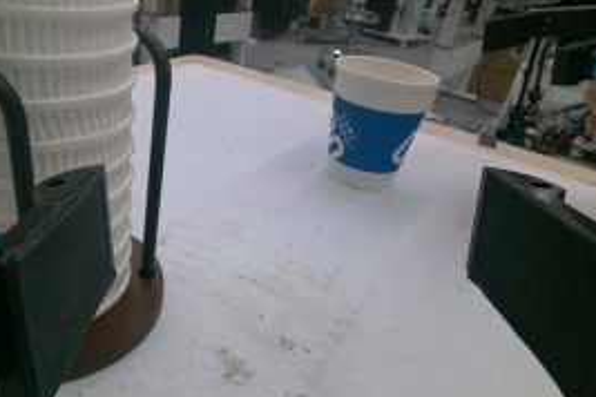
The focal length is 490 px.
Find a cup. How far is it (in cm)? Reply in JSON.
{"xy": [385, 90], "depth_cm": 34.4}
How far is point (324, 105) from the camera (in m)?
0.577
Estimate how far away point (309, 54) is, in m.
3.552
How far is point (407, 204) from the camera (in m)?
0.380
